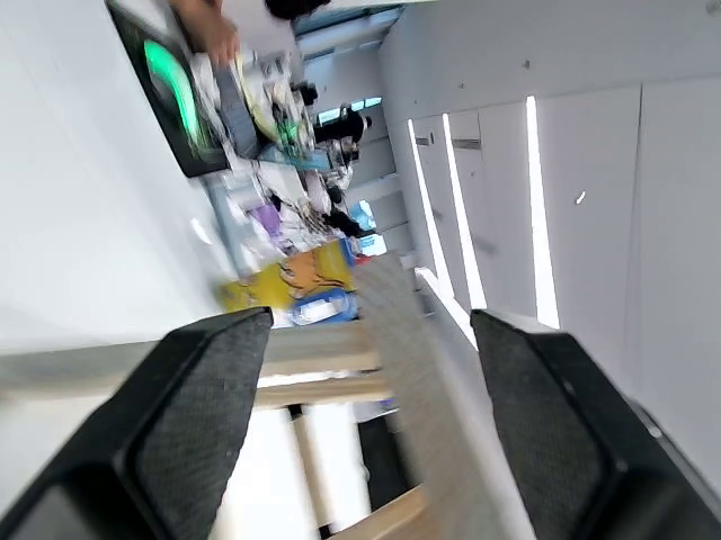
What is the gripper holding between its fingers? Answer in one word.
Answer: Nothing
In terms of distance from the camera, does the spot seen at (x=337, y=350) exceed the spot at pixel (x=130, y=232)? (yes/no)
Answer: no
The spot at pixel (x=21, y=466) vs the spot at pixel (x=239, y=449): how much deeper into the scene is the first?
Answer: 0.10 m
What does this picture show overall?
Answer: A tilted, blurry view of a bright indoor space past two dark gripper fingers, with a white surface, a cluttered area with a yellow object, part of a person's hand, and long ceiling lights.
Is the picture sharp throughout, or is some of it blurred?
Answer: Much of the picture is blurred, especially the background and the pale surfaces.
